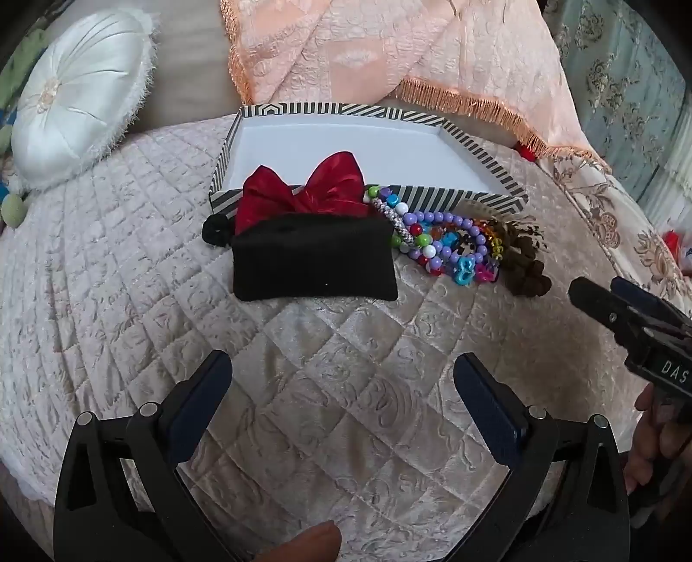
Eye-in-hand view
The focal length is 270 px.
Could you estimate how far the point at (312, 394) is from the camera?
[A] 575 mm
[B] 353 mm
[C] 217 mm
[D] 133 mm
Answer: [D] 133 mm
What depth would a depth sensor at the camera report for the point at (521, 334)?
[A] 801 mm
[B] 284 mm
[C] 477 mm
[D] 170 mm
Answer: [D] 170 mm
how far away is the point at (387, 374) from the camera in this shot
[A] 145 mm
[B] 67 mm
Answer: [A] 145 mm
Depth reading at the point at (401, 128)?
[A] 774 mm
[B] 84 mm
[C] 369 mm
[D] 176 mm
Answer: [C] 369 mm
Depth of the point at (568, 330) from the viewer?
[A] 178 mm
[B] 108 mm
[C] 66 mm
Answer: [A] 178 mm
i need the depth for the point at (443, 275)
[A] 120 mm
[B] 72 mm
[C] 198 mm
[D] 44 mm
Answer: [C] 198 mm
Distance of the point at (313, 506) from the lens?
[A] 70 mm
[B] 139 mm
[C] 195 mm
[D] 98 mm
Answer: [D] 98 mm
